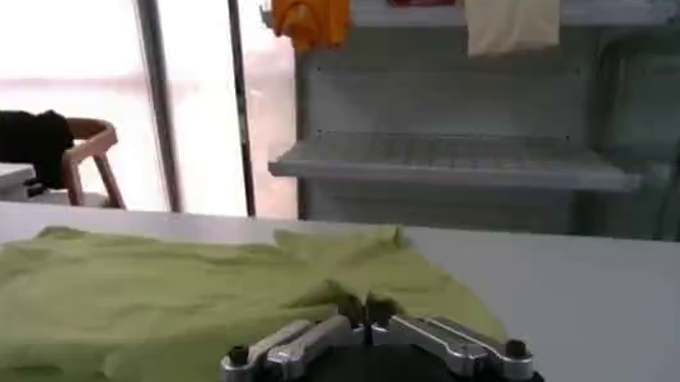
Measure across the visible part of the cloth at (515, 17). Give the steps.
True size: about 19.6 cm
Edges: (465, 17), (559, 17)
Size in the image = 559 - 465 = 94 px
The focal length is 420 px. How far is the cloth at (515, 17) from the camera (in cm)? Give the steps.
Distance from the camera = focal length * true size / size in the image = 420 * 19.6 / 94 = 87.6 cm
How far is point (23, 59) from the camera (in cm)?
184.8
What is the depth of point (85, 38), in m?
1.76
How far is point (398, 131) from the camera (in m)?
1.39
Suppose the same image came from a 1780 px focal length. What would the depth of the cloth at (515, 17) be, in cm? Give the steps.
Distance from the camera = focal length * true size / size in the image = 1780 * 19.6 / 94 = 371.1 cm
